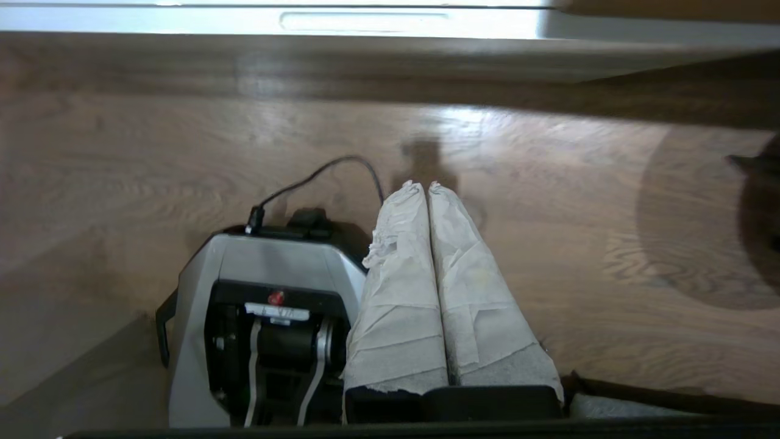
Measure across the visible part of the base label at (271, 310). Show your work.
Real size ≈ 13.3 cm
Edge pixels: (245, 308), (310, 315)
Size in pixels = √((310 - 245)² + (315 - 308)²) = 65 px
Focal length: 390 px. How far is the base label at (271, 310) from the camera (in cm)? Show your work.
Depth = focal length × real size / size in pixels = 390 × 13.3 / 65 = 79.8 cm
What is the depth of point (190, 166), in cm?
99.0
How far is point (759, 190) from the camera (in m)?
0.789
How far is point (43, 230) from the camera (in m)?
1.123
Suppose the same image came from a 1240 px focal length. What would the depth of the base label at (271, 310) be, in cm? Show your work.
Depth = focal length × real size / size in pixels = 1240 × 13.3 / 65 = 253.7 cm
